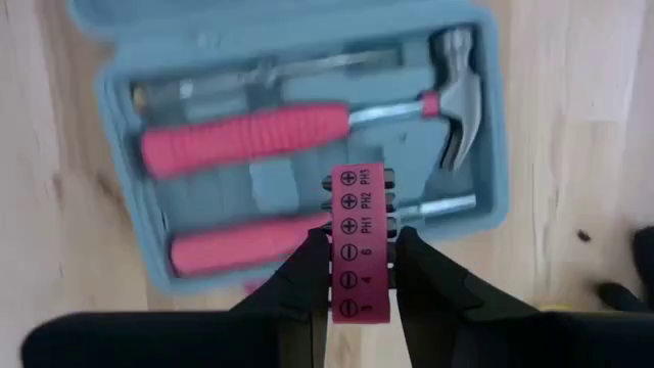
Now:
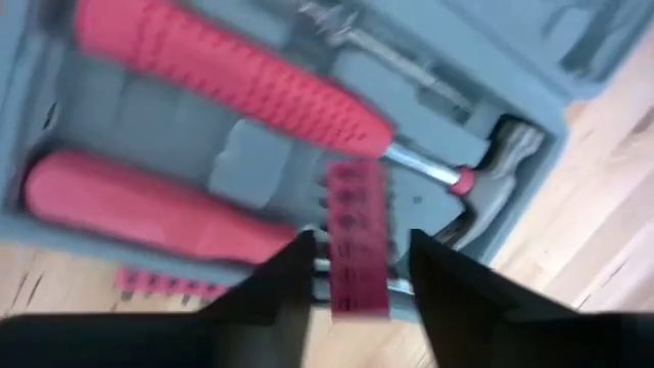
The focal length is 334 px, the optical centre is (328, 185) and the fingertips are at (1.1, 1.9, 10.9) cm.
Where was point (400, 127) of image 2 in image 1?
[349, 101]
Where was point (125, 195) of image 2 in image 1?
[219, 241]
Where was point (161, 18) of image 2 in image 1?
[178, 136]
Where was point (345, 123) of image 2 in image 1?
[309, 124]
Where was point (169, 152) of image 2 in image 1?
[230, 206]
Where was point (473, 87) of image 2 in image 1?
[388, 39]
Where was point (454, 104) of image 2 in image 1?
[380, 60]
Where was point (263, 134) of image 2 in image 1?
[268, 163]
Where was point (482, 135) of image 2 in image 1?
[424, 61]
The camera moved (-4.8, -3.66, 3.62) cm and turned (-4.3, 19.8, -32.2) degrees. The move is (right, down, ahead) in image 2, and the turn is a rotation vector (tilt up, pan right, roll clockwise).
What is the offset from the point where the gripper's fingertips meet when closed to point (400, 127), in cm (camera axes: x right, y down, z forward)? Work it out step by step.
In image 1: (349, 101)
Lens distortion: small
Without the rotation = (349, 101) rotated by (4.3, -19.8, 32.2) degrees = (288, 66)
Parallax in x = 288 − 400 = -112 px
Pixels from centre = 288 − 328 = -40 px
Depth = (focal length × move right − pixels from centre × move ahead) / parallax = (334 × (-4.8) − (-40) × 3.62) / (-112) = (-1603.2 − (-144.8)) / (-112) = -1458.4 / (-112) = 13.0 cm
Right of the camera = (x − centre x) × depth / focal length = (400 − 328) × 13.0 / 334 = 2.8 cm
Down from the camera = (y − centre y) × depth / focal length = (127 − 185) × 13.0 / 334 = -2.3 cm
From the fingertips = (right, down, depth) − fingertips = (2.8, -2.3, 13.0) − (1.1, 1.9, 10.9) = (1.7, -4.2, 2.1) cm
Between the fingers? no
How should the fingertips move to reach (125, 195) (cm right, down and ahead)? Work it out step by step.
In image 1: (219, 241)
Lens distortion: small
Without the rotation = (219, 241) rotated by (4.3, -19.8, 32.2) degrees = (66, 109)
Parallax in y = 109 − 195 = -86 px
Pixels from centre = 109 − 185 = -76 px
Depth = (focal length × move down − pixels from centre × move ahead) / parallax = (334 × (-3.66) − (-76) × 3.62) / (-86) = (-1222.44 − (-275.12)) / (-86) = -947.32 / (-86) = 11.0 cm
Right of the camera = (x − centre x) × depth / focal length = (125 − 328) × 11.0 / 334 = -6.7 cm
Down from the camera = (y − centre y) × depth / focal length = (195 − 185) × 11.0 / 334 = 0.3 cm
From the fingertips = (right, down, depth) − fingertips = (-6.7, 0.3, 11.0) − (1.1, 1.9, 10.9) = (-7.8, -1.6, 0.1) cm
Between the fingers? no
